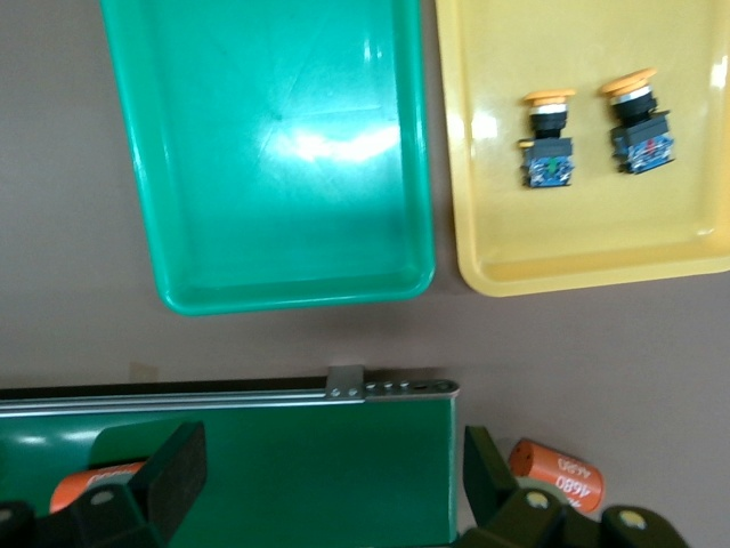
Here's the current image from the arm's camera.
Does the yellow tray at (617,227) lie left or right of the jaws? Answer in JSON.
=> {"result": "right"}
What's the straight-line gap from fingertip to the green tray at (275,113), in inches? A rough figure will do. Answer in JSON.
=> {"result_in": 12}
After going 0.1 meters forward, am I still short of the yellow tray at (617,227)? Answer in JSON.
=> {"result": true}
